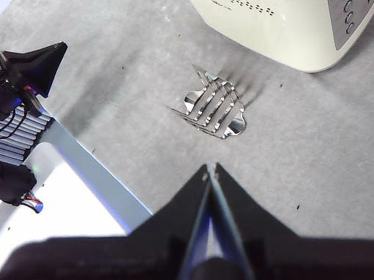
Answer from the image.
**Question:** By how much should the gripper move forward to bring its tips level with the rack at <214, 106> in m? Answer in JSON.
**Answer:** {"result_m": 0.359}

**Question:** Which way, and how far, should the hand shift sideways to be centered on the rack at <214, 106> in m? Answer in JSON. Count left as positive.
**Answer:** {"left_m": -0.005}

